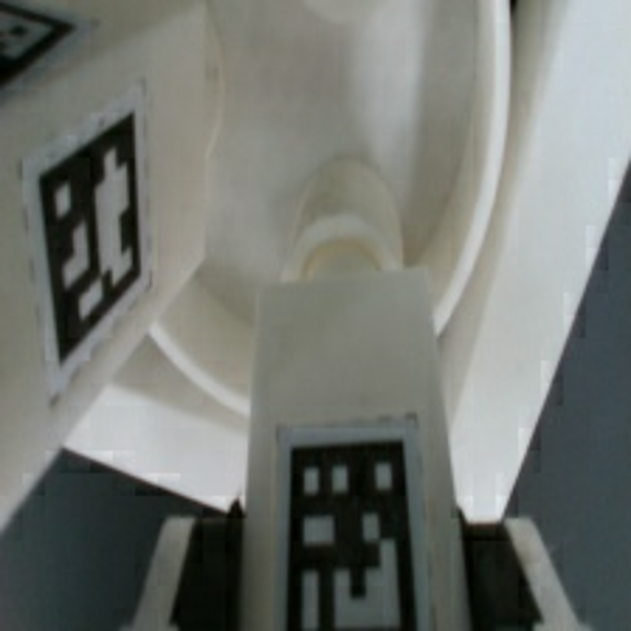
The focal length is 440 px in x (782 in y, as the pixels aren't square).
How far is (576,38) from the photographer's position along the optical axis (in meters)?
0.085

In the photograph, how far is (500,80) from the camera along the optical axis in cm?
9.0

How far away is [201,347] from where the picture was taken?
0.418 ft

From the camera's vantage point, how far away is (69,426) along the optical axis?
79mm

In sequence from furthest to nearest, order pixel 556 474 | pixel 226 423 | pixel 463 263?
1. pixel 556 474
2. pixel 226 423
3. pixel 463 263

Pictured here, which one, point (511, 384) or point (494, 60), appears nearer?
point (494, 60)

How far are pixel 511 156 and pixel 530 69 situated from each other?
0.42 inches

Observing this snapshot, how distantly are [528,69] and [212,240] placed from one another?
3.43 inches

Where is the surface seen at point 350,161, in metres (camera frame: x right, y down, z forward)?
(0.008, -0.023, 0.120)

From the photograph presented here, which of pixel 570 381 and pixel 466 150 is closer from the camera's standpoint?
pixel 466 150

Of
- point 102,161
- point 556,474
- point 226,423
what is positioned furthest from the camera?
point 556,474

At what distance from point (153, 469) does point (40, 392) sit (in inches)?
2.72

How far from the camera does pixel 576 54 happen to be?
86mm

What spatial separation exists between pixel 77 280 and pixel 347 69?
6.9cm

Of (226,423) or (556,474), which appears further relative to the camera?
(556,474)

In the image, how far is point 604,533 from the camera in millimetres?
163

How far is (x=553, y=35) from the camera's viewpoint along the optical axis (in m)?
0.087

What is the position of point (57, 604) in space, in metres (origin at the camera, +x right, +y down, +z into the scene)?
(-0.130, 0.082, 0.221)

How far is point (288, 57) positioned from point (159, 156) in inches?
1.59

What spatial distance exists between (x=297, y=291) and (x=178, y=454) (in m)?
0.068

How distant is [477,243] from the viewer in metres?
0.101

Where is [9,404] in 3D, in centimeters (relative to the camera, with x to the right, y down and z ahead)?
(-4.6, 0.8, 6.6)

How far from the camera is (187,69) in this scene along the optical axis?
0.091 m
